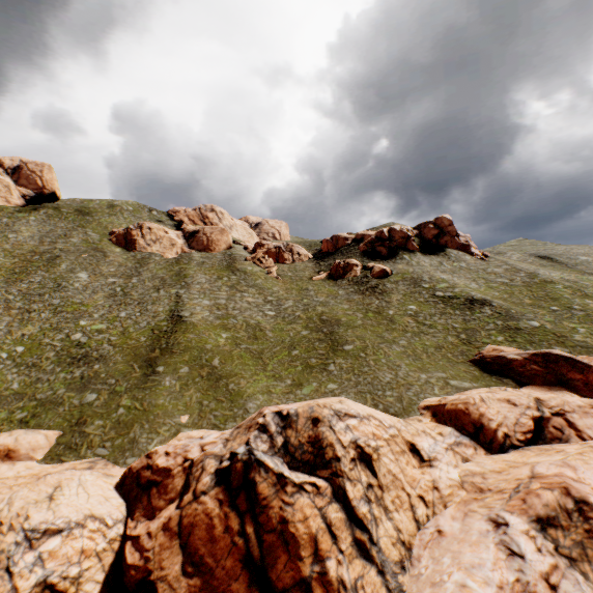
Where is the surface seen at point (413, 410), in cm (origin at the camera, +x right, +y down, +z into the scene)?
(1000, 966, 2851)

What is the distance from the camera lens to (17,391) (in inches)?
1344

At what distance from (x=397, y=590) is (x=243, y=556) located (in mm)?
7307

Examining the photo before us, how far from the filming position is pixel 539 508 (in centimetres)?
1582

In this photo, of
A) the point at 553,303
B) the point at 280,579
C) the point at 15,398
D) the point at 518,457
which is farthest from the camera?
the point at 553,303

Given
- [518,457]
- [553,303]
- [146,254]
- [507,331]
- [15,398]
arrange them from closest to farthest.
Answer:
[518,457] < [15,398] < [507,331] < [553,303] < [146,254]

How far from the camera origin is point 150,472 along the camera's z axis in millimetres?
20537

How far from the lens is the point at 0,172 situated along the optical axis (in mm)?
76143

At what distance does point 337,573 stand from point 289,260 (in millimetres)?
59705

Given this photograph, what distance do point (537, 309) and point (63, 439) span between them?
54824 millimetres

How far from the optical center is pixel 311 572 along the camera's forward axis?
50.5 ft

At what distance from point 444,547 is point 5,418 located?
36498mm

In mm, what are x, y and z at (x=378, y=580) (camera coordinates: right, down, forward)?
(3822, 13045, 15700)

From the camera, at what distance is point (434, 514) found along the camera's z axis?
1884 centimetres

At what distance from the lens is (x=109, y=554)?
17.8 meters

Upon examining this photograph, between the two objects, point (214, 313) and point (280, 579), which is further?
point (214, 313)

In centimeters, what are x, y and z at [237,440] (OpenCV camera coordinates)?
(-358, 880, 2083)

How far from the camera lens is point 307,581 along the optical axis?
49.9 feet

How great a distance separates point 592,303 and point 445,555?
4465 cm

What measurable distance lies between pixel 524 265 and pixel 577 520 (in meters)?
57.4

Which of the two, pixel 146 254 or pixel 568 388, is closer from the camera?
pixel 568 388

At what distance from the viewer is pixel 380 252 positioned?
6348 cm

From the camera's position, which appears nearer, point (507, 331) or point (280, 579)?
point (280, 579)
